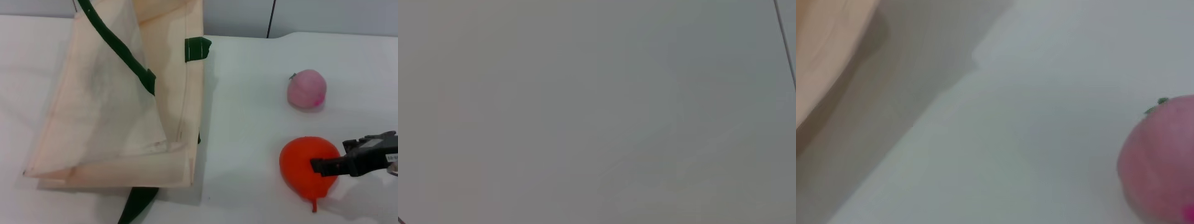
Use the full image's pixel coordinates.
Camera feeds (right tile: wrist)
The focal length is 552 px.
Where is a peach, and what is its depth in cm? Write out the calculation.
Location: (1168, 169)
Edges: (1161, 103), (1161, 219)
Size in pixels = 219 - 103 = 116 px
Actual size: about 5.7 cm
Distance = focal length * actual size / size in pixels = 552 * 5.7 / 116 = 27.1 cm
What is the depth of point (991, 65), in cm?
37.2
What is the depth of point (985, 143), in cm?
33.5
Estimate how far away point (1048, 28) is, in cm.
38.2
